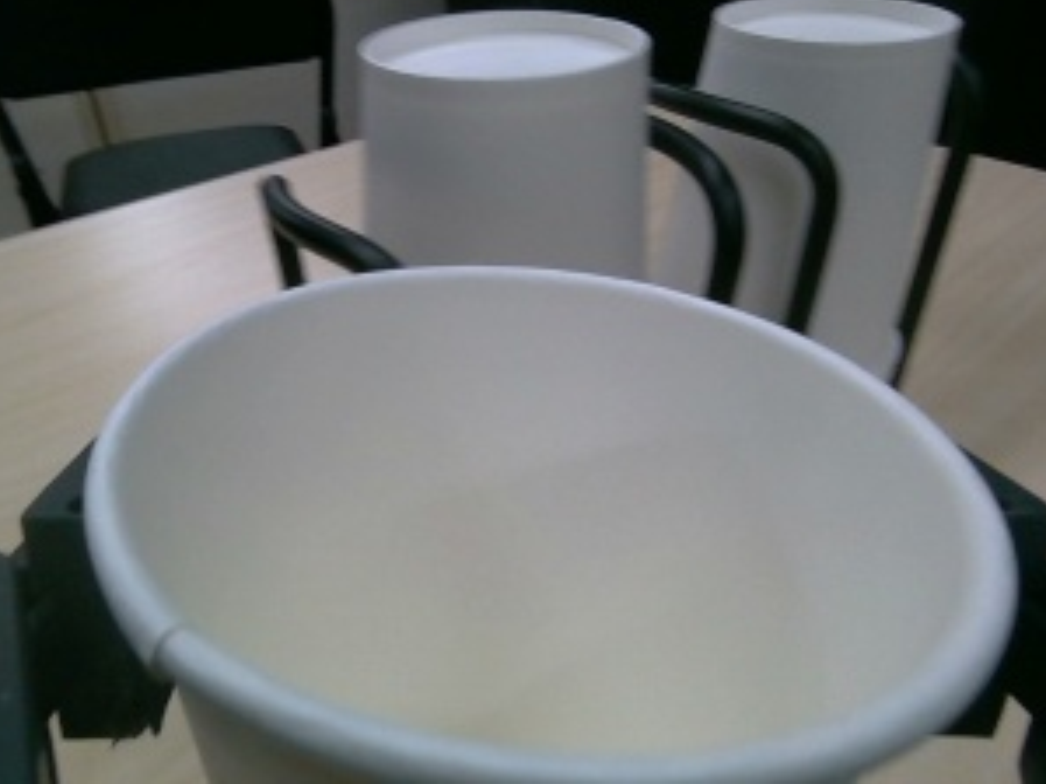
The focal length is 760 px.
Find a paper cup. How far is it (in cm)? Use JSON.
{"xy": [557, 523], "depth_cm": 10.1}
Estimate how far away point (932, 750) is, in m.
0.181
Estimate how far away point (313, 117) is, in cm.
168.9
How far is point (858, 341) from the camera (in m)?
0.208
